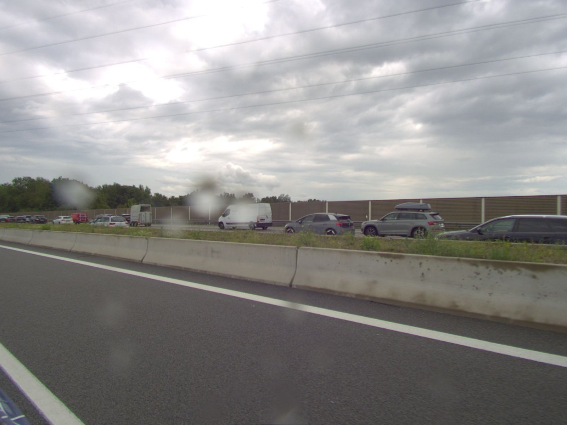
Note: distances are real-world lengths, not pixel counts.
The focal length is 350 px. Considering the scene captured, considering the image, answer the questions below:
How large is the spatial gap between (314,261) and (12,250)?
647 inches

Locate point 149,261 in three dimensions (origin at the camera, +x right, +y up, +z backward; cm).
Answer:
(-415, -146, -1076)

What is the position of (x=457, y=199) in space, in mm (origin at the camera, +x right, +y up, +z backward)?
(15248, 1097, -31650)

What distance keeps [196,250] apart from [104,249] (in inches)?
221

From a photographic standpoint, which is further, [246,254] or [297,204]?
[297,204]

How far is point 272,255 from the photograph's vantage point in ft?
25.5

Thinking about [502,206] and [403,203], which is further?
[403,203]

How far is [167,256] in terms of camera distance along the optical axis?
10.2m

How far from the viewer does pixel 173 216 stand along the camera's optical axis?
2267 inches

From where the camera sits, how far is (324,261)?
22.6ft

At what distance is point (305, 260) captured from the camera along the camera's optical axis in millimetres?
7170

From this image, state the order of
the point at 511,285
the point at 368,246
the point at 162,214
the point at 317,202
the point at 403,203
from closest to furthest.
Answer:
the point at 511,285, the point at 368,246, the point at 403,203, the point at 317,202, the point at 162,214

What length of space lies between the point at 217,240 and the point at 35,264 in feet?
19.9

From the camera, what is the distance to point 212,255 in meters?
9.01

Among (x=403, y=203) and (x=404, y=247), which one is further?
(x=403, y=203)

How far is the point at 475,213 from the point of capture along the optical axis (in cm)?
3080

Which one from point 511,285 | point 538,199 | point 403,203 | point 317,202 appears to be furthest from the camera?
point 317,202

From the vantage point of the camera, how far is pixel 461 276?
212 inches

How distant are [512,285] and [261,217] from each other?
2792cm

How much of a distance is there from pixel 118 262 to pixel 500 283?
10840 mm

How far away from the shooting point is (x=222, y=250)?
8809 mm

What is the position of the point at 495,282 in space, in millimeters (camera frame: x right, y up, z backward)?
(2946, -952, -5055)

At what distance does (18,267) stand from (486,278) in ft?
40.0
